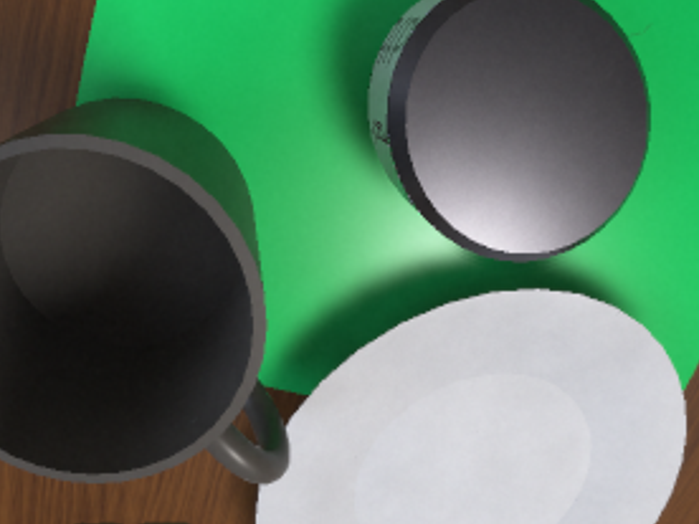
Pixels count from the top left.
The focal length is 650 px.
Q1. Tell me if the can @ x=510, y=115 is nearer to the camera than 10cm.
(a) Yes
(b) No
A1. (b)

